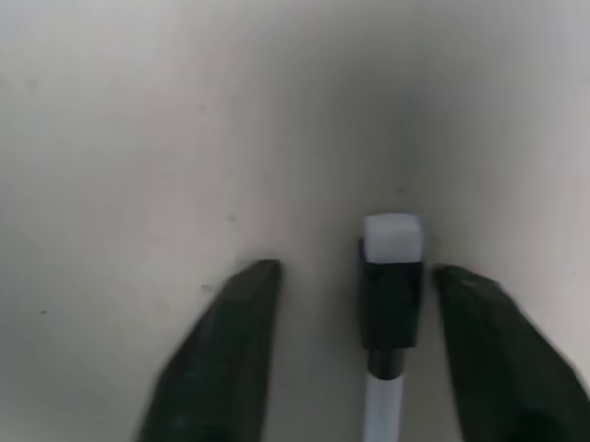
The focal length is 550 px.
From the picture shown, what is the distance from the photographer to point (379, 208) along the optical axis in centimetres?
11.2

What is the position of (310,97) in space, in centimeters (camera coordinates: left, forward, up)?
(-0.3, 10.1, 2.3)

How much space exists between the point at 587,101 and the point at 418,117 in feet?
0.11

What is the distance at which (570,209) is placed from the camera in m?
0.11

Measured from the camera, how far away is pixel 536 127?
105 mm

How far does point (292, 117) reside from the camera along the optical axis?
10.3 cm

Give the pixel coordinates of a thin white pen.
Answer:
[390,303]

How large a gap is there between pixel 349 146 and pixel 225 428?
0.186ft

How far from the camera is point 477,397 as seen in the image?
0.09 metres

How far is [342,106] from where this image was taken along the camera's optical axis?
10.2cm

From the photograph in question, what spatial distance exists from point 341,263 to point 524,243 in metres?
0.04

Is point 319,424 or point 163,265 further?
point 319,424

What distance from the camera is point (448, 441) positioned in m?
0.15

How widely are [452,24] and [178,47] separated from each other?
0.05m

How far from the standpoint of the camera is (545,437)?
0.08 meters

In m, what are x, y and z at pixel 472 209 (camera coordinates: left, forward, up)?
(-0.037, 0.113, 0.002)

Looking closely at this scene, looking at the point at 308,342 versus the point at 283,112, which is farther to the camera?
the point at 308,342
